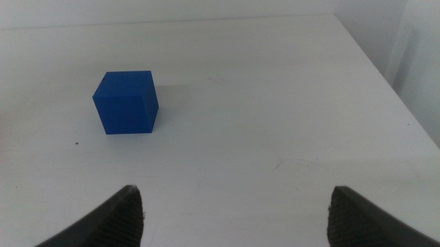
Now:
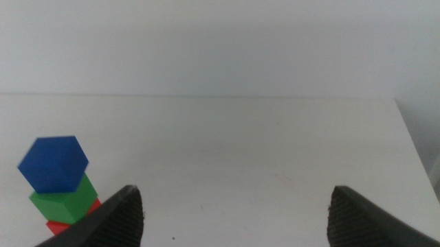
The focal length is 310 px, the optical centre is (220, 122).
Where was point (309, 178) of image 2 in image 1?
[248, 78]
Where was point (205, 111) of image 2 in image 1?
[131, 35]
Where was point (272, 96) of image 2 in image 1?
[207, 20]
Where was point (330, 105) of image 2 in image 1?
[269, 23]
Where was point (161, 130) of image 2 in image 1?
[76, 52]
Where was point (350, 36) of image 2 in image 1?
out of view
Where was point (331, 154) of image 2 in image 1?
[271, 58]
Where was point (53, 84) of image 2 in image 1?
out of view
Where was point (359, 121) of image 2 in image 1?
[300, 32]
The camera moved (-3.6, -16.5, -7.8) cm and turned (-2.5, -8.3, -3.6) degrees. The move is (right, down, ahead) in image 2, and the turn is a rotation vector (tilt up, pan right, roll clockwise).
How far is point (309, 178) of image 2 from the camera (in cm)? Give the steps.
In image 1: (248, 78)
Lens distortion: small
Without the rotation = (248, 78) rotated by (2.5, 8.3, 3.6) degrees = (298, 66)
Parallax in y = 66 − 178 = -112 px
Pixels from centre = 66 − 122 = -56 px
Depth = (focal length × move down − pixels from centre × move ahead) / parallax = (310 × (-16.5) − (-56) × (-7.8)) / (-112) = (-5115 − 436.8) / (-112) = -5551.8 / (-112) = 49.6 cm
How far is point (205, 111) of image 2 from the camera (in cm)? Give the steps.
In image 1: (131, 35)
Lens distortion: small
Without the rotation = (131, 35) rotated by (2.5, 8.3, 3.6) degrees = (183, 19)
Parallax in y = 19 − 111 = -92 px
Pixels from centre = 19 − 122 = -103 px
Depth = (focal length × move down − pixels from centre × move ahead) / parallax = (310 × (-16.5) − (-103) × (-7.8)) / (-92) = (-5115 − 803.4) / (-92) = -5918.4 / (-92) = 64.3 cm
